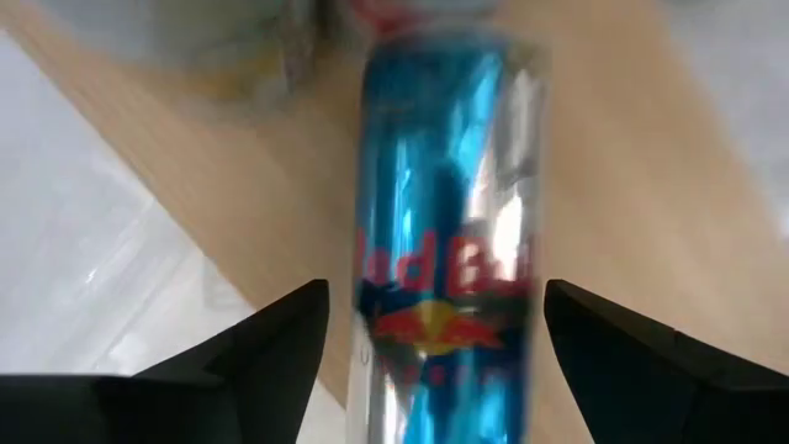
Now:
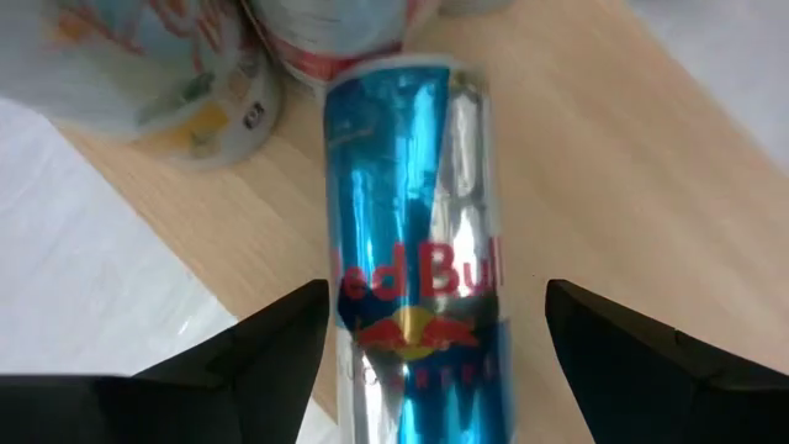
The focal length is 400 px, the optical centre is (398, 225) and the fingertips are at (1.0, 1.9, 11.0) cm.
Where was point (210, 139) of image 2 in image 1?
[251, 88]
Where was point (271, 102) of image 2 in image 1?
[308, 51]
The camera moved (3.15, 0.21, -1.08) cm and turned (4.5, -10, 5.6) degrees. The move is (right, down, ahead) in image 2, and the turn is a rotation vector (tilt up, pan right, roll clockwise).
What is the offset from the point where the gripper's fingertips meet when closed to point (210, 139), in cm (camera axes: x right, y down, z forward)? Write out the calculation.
Same point in image 1: (251, 88)
Lens distortion: small
Corrected for the turn = (251, 88) rotated by (-4.5, 10, -5.6) degrees = (318, 138)
Shift in x = 318 - 210 = 108 px
Pixels from centre = 318 - 398 = -80 px
Depth = (focal length * move right - pixels from centre * move ahead) / shift = (400 * 3.15 - (-80) * (-1.08)) / 108 = (1260 - 86.4) / 108 = 1173.6 / 108 = 10.9 cm
Right of the camera = (x - centre x) * depth / focal length = (210 - 398) * 10.9 / 400 = -5.1 cm
Down from the camera = (y - centre y) * depth / focal length = (139 - 225) * 10.9 / 400 = -2.3 cm
Offset = (right, down, depth) - fingertips = (-5.1, -2.3, 10.9) - (1.0, 1.9, 11.0) = (-6.1, -4.2, -0.1) cm
Between the fingers? no
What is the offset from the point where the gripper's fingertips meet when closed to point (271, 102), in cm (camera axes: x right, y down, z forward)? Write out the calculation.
Same point in image 1: (308, 51)
Lens distortion: small
Corrected for the turn = (308, 51) rotated by (-4.5, 10, -5.6) degrees = (367, 97)
Shift in x = 367 - 271 = 96 px
Pixels from centre = 367 - 398 = -31 px
Depth = (focal length * move right - pixels from centre * move ahead) / shift = (400 * 3.15 - (-31) * (-1.08)) / 96 = (1260 - 33.48) / 96 = 1226.52 / 96 = 12.8 cm
Right of the camera = (x - centre x) * depth / focal length = (271 - 398) * 12.8 / 400 = -4.1 cm
Down from the camera = (y - centre y) * depth / focal length = (102 - 225) * 12.8 / 400 = -3.9 cm
Offset = (right, down, depth) - fingertips = (-4.1, -3.9, 12.8) - (1.0, 1.9, 11.0) = (-5.1, -5.8, 1.8) cm
Between the fingers? no
